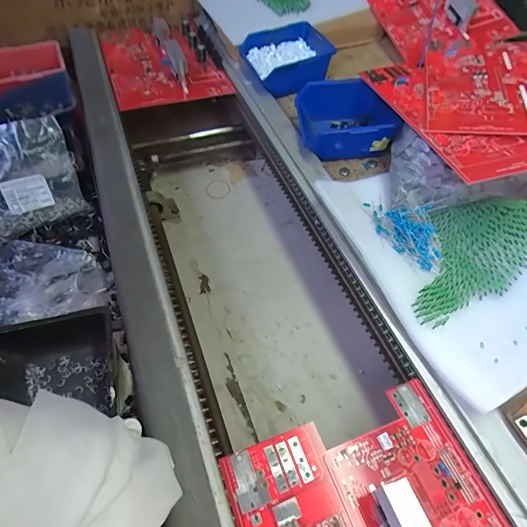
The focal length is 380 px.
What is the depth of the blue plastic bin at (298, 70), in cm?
64.1
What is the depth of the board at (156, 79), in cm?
68.1
